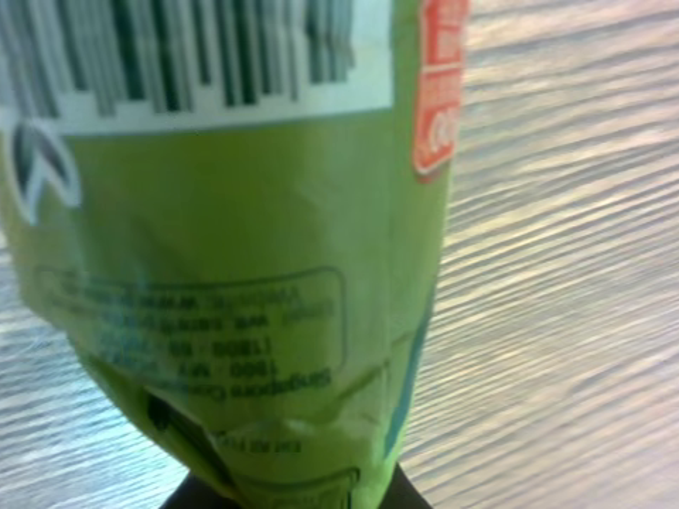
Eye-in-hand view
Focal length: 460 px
How far is the pale green packet laterally from where the fingertips are? (in centimetres)
-> left: 0.2 cm
